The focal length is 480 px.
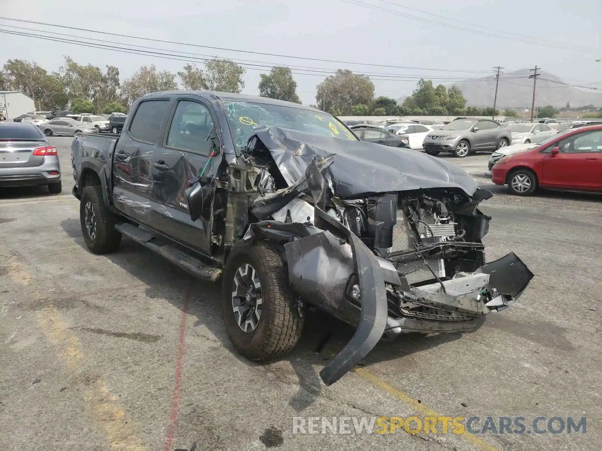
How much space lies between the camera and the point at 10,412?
2.83m

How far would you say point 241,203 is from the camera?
3693 millimetres

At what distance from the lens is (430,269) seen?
11.3 ft

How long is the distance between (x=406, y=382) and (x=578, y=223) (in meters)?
6.41

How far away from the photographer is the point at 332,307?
299cm

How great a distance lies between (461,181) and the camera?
3.87 metres

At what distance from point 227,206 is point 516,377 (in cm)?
242

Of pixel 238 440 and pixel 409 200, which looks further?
pixel 409 200

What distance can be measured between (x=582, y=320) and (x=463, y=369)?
1.64m

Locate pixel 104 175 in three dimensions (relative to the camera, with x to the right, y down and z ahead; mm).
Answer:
(-2388, -604, 5844)

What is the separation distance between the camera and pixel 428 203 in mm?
3721

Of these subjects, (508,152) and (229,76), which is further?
(229,76)

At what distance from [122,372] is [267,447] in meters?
1.29

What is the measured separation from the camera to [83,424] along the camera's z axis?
8.96ft

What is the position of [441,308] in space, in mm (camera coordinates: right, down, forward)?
(926, 548, 3168)

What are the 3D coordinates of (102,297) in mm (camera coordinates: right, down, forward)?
(-1928, 701, 4691)

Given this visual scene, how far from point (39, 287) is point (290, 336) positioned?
10.3ft

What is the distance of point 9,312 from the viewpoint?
14.2 feet

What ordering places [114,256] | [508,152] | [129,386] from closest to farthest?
[129,386] → [114,256] → [508,152]

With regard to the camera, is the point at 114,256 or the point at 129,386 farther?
the point at 114,256

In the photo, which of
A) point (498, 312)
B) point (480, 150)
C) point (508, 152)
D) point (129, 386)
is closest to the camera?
point (129, 386)

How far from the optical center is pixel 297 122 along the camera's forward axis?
15.6 ft

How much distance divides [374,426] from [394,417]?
154 mm
